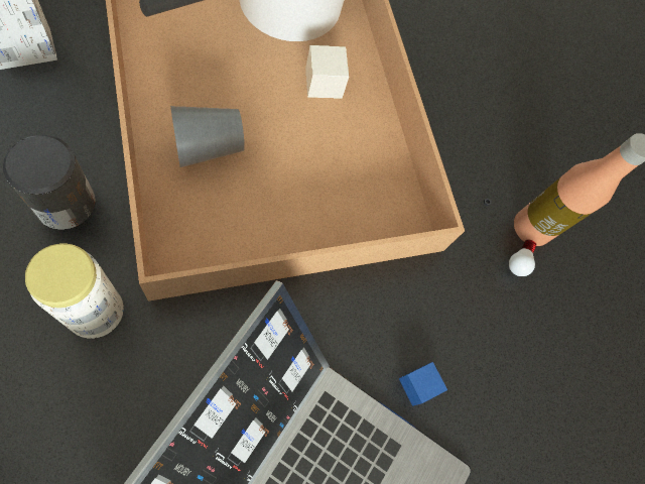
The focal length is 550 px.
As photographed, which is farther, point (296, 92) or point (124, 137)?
point (296, 92)

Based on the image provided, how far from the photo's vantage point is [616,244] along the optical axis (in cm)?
81.6

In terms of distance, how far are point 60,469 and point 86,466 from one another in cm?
2.6

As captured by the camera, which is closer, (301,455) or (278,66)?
(301,455)

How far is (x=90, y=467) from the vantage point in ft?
1.971

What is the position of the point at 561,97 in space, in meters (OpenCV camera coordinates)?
(0.395, -0.239, 0.902)

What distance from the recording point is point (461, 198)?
2.629 feet

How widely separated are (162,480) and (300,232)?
0.362m

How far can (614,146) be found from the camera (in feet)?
2.896

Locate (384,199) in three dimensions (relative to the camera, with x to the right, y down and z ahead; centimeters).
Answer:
(8.8, -6.1, 77.7)

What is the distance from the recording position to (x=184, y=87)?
790 mm

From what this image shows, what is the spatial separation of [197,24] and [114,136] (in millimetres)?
226

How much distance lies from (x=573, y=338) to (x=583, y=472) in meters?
0.171

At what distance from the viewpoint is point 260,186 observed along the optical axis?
753 millimetres

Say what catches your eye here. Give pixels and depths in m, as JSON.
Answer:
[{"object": "block", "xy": [422, 384], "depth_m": 0.656}, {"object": "can", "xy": [49, 180], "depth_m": 0.596}, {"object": "bulb", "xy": [523, 259], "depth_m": 0.743}, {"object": "cup", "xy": [207, 133], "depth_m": 0.691}]

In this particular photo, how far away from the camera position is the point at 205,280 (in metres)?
0.650

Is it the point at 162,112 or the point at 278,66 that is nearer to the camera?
the point at 162,112

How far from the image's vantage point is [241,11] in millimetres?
856
